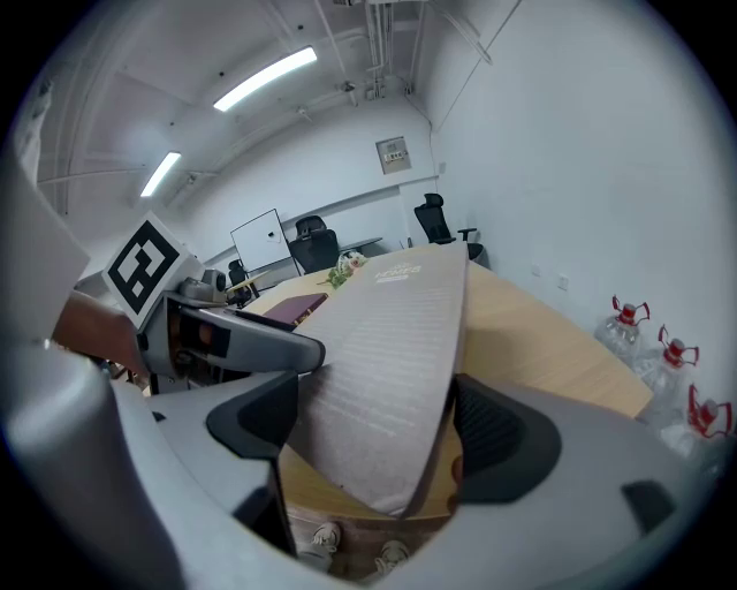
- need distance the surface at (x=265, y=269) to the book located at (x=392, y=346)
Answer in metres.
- 3.8 m.
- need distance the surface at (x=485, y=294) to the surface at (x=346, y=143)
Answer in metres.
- 3.1 m.
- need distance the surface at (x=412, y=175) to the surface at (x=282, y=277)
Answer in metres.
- 3.0 m.
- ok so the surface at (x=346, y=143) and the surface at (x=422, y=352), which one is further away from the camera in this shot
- The surface at (x=346, y=143).
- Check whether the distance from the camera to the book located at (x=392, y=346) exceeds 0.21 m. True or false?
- False.
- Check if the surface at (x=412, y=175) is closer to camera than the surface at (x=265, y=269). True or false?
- True.
